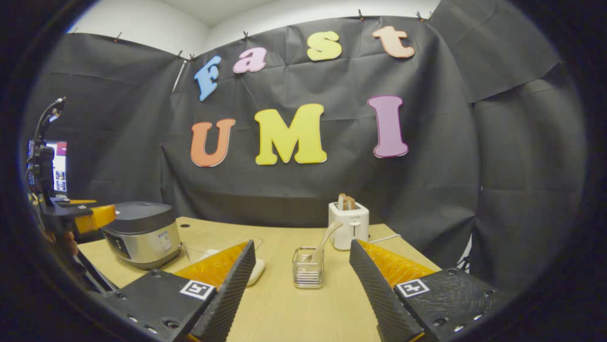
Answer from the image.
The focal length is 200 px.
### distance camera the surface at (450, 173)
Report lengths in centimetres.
approx. 67.0 cm

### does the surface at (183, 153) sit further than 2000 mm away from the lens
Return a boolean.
false

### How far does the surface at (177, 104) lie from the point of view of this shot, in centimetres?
approx. 107.6 cm

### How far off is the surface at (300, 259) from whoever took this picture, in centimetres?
approx. 40.7 cm

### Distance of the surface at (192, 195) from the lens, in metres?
approx. 1.020 m

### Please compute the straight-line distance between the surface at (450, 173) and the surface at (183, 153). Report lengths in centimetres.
approx. 142.1 cm

